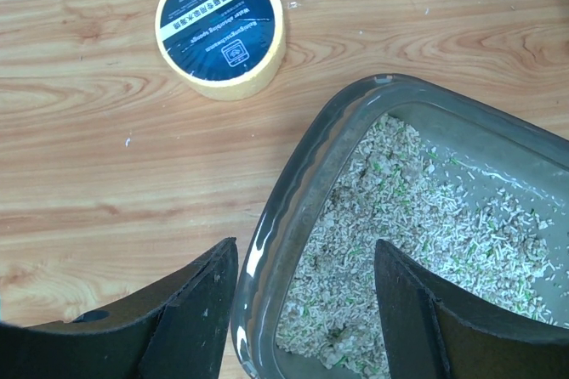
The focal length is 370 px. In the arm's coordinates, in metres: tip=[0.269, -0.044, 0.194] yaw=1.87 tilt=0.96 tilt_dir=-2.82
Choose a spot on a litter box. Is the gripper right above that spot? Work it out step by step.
Litter box: at (558, 165)
Going straight down, the gripper lands at: (309, 241)
Offset right in the image ≈ 0.163 m
Offset up in the image ≈ 0.051 m
Image right, in the arm's axes = (cos(yaw), sin(yaw)) = (cos(1.87), sin(1.87)) = (-0.295, 0.956)
Image up, in the arm's axes = (-sin(yaw), cos(yaw)) = (-0.956, -0.295)
Move = offset right × image right + offset up × image up = 0.163 × (-0.295, 0.956) + 0.051 × (-0.956, -0.295) = (-0.097, 0.141) m
Target = tip + move = (0.269, -0.044) + (-0.097, 0.141) = (0.172, 0.097) m
Length of the move = √((-0.097)² + 0.141²) = 0.171 m
Lined up (within 0.02 m)? 0.171 ≥ 0.02, so no
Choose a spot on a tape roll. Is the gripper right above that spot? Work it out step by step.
Tape roll: at (220, 31)
Going straight down, the gripper lands at: (309, 241)
Offset right in the image ≈ -0.075 m
Offset up in the image ≈ 0.167 m
Image right, in the arm's axes = (cos(yaw), sin(yaw)) = (cos(1.87), sin(1.87)) = (-0.295, 0.956)
Image up, in the arm's axes = (-sin(yaw), cos(yaw)) = (-0.956, -0.295)
Move = offset right × image right + offset up × image up = -0.075 × (-0.295, 0.956) + 0.167 × (-0.956, -0.295) = (-0.138, -0.121) m
Target = tip + move = (0.269, -0.044) + (-0.138, -0.121) = (0.131, -0.165) m
Length of the move = √((-0.138)² + (-0.121)²) = 0.184 m
Lined up (within 0.02 m)? 0.184 ≥ 0.02, so no
